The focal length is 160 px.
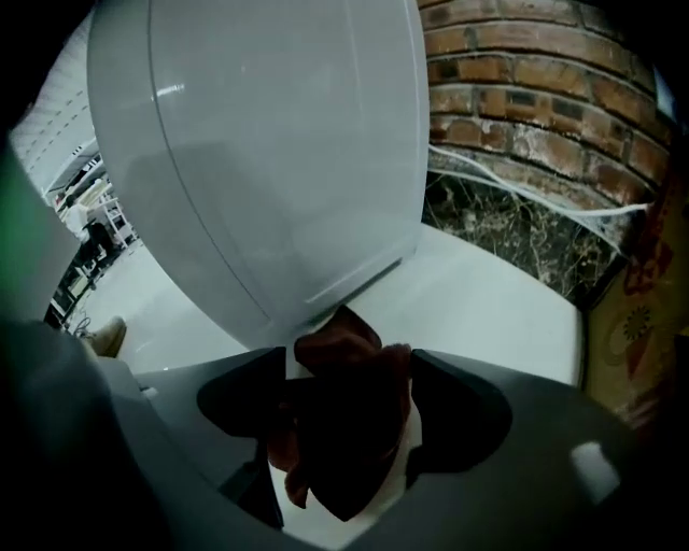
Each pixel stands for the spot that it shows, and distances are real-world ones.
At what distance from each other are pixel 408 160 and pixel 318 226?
0.126m

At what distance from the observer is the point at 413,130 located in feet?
0.436

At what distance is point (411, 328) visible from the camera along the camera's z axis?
0.569ft

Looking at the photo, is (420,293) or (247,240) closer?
(247,240)

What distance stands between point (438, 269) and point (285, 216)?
23.0 cm

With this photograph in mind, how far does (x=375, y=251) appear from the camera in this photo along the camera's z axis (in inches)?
7.37

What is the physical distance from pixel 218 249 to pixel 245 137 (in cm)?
6.9

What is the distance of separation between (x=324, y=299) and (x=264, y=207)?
0.110 metres

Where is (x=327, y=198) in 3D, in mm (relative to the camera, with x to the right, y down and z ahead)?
(-15, -56, 119)

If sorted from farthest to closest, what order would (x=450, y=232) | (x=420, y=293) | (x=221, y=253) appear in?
1. (x=450, y=232)
2. (x=420, y=293)
3. (x=221, y=253)

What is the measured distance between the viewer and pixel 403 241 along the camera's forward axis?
219 millimetres

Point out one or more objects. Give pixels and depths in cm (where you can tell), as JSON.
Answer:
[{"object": "dispenser", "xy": [269, 163], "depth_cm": 8.2}, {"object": "crumpled dark-red cloth", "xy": [345, 442]}, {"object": "glossy pale floor", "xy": [506, 302]}]

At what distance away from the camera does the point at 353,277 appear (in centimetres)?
18.5

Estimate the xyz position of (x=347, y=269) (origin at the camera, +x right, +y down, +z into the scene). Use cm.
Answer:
(0.0, -0.1, 17.2)

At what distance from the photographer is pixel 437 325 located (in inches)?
6.70

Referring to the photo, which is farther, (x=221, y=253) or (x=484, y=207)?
(x=484, y=207)

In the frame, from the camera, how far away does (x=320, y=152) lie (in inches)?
3.81

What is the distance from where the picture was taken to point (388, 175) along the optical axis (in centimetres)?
14.4
